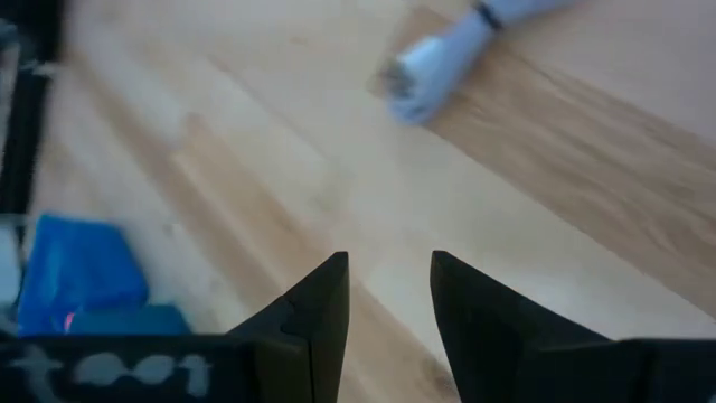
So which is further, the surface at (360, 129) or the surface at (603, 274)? The surface at (360, 129).
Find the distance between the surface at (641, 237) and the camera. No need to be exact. 129 millimeters.
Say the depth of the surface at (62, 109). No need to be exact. 444 millimeters.
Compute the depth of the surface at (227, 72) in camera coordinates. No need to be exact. 258 millimeters.
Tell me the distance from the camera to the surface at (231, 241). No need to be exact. 262 millimeters.
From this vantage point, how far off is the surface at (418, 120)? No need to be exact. 169 millimeters.
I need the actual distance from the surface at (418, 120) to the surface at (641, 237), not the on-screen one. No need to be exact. 98 millimeters.
